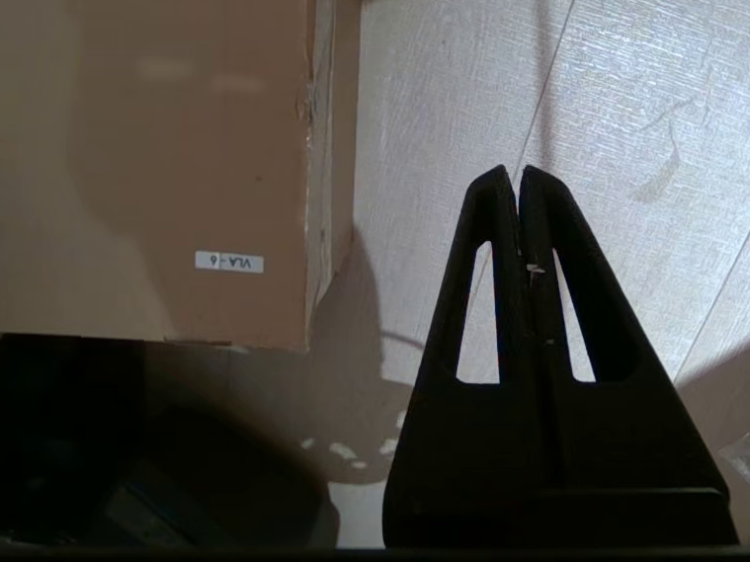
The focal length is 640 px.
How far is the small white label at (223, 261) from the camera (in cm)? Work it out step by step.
True size ≈ 4.2 cm
Opposite edges: (194, 259), (263, 264)
Apparent size = √((263 − 194)² + (264 − 259)²) = 69 px
Depth = focal length × true size / apparent size = 640 × 4.2 / 69 = 39.0 cm
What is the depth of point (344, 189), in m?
0.478
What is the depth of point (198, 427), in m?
0.555
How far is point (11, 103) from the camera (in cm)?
35.5
